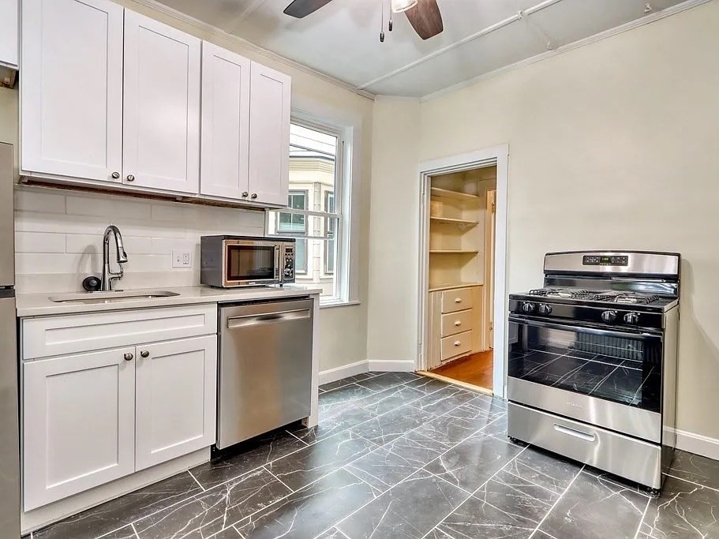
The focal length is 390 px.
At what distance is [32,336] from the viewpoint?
1583 millimetres

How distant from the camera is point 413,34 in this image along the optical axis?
268 centimetres

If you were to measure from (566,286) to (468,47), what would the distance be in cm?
188

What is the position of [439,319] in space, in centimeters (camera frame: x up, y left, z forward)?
(-51, -83, 395)

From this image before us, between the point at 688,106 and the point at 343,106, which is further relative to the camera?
the point at 343,106

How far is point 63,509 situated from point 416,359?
2.77 metres

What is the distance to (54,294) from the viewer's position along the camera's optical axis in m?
2.09

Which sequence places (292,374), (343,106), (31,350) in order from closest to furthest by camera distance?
(31,350), (292,374), (343,106)

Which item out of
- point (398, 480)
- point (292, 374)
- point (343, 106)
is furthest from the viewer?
point (343, 106)

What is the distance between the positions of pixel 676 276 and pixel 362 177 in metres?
2.51

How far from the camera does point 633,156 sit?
8.07 ft

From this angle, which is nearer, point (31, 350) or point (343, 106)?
point (31, 350)

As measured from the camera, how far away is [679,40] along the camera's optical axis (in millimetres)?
2275

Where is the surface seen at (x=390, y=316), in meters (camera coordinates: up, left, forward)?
(-0.47, -0.31, 3.79)

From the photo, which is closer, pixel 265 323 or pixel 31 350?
pixel 31 350

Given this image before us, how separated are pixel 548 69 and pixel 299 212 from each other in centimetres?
222

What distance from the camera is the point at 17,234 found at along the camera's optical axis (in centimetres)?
204

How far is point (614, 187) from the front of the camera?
8.35ft

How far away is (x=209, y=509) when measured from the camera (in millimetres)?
1757

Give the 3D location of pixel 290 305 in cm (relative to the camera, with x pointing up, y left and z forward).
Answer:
(-22, 42, 239)

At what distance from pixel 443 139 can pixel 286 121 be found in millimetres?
1550

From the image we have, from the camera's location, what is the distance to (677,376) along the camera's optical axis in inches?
90.2

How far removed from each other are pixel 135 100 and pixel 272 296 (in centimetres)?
127
